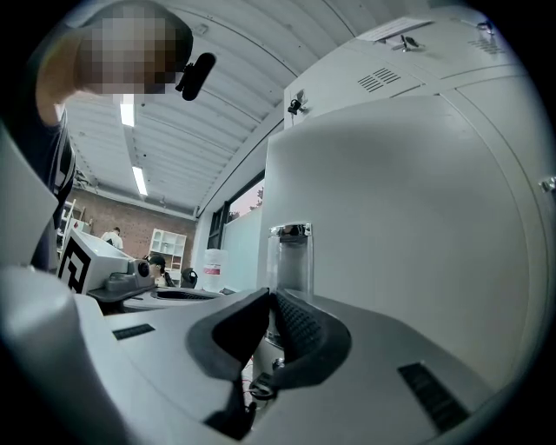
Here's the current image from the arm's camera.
Could you estimate how far point (296, 186) is from the camera? Round it.
13 cm

How far is point (292, 270) from me, looking through this camera? Round it.
11 cm

Measure how far the latch at (292, 252) and point (318, 278) are from each other. Round it.
3 cm

does point (174, 263) sit closer to the lens than point (337, 156) does
(yes/no)
no

is the camera less than 20 cm away from the latch at (292, 252)
(yes/no)
yes

Quick one: point (321, 246) or point (195, 113), which is farther out from the camera?
point (195, 113)

If I'm looking through this camera, how far away is point (318, 278)? Round it.
10 cm

